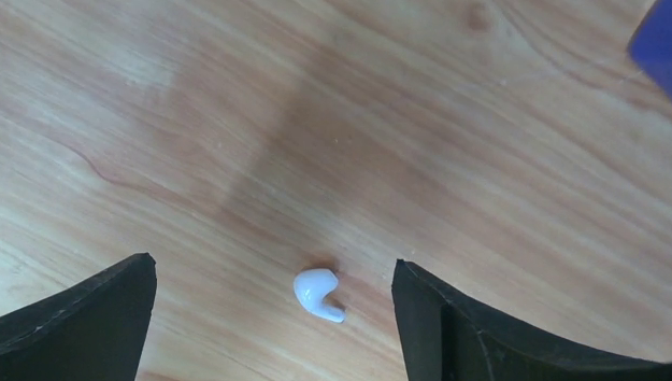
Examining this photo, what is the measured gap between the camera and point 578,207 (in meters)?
0.20

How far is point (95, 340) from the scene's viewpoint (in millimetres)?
98

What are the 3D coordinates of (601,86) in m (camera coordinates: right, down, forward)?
(0.096, -0.037, 0.179)

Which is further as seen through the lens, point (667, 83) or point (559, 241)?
point (559, 241)

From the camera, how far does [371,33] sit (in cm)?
16.6

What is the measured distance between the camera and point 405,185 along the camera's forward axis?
18.7cm

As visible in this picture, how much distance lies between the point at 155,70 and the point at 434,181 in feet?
0.37

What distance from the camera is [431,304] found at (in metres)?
0.11

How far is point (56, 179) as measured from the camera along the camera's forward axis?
0.17 m

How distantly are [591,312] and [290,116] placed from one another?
0.16 meters

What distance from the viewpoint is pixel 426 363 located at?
4.37 inches

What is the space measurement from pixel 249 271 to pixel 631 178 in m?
0.16

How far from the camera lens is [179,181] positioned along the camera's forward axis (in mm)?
179

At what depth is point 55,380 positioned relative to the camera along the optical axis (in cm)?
8.1

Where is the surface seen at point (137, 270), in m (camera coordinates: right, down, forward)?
(-0.057, 0.023, 0.126)

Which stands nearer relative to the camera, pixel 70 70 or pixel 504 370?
pixel 504 370

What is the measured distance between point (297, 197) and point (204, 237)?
43mm

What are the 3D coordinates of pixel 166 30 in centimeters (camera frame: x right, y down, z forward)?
(-6.0, -5.6, 15.9)

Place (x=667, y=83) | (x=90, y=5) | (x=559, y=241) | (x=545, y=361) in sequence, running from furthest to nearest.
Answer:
(x=559, y=241), (x=667, y=83), (x=90, y=5), (x=545, y=361)

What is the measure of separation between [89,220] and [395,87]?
133mm

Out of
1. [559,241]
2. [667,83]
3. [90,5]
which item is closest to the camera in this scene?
[90,5]

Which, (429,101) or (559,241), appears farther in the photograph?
(559,241)

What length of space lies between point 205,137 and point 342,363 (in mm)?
123
